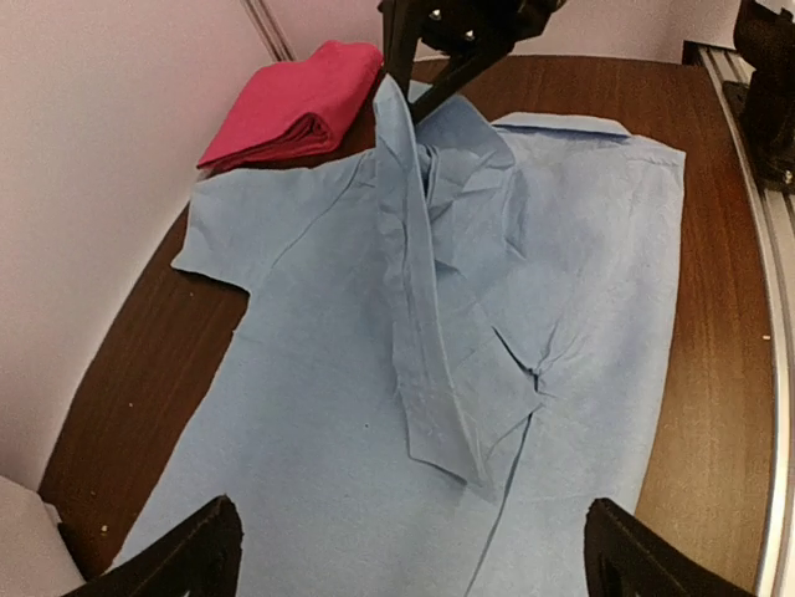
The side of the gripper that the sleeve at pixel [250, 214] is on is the left.
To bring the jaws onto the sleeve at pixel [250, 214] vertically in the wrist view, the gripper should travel 7 millimetres up.
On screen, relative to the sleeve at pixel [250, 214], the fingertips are lower.
